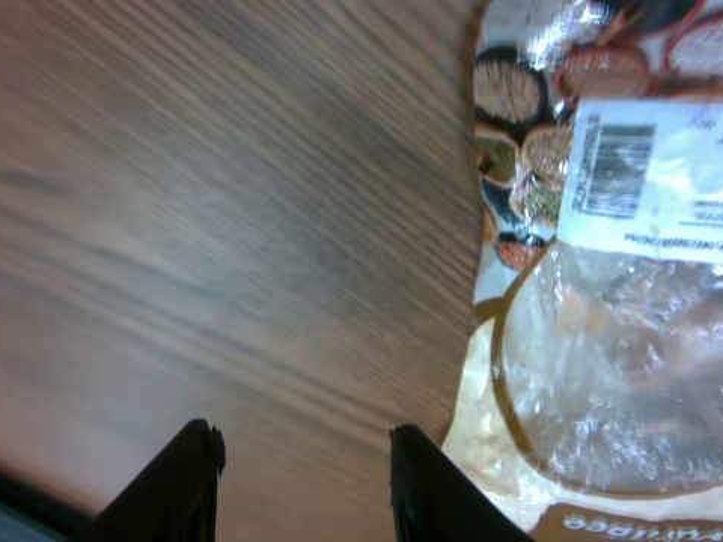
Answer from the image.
What's the z-distance of pixel (142, 47) from the camera, in inches?

5.8 inches

What's the z-distance of pixel (612, 194) from the camera, in inches?

5.2 inches

What's the z-distance of pixel (208, 405) from the camera, in inches?

9.0 inches

What's the z-distance of pixel (464, 402) from the camera, in inches?

8.3 inches

What's the z-distance of pixel (473, 104) from the camera, in inches?

5.8 inches

What's the z-distance of pixel (488, 220) from the camera, in inches?

6.5 inches

Let me know the depth of pixel (414, 39). (Unit: inches)

5.5 inches

What is the true 3D distance from pixel (414, 39) to pixel (208, 405), in inches?

7.1 inches

